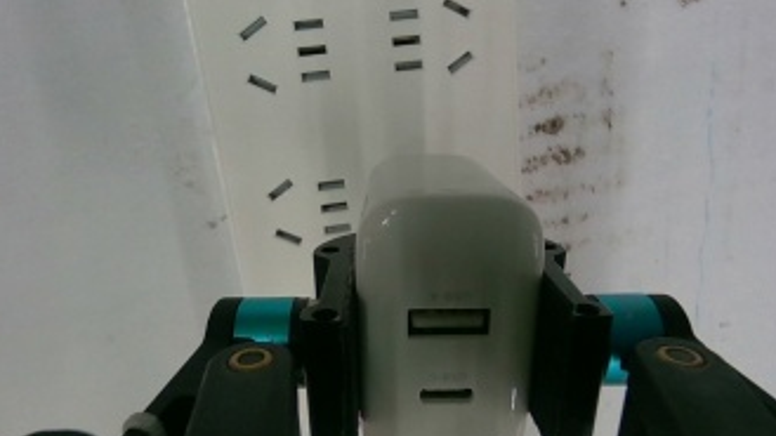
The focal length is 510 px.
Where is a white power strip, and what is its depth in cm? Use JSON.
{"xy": [354, 81], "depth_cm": 13.9}
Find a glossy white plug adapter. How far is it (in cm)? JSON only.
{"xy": [449, 236], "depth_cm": 8.4}
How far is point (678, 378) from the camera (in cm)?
6.8
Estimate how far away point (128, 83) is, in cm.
15.8
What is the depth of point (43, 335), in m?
0.178
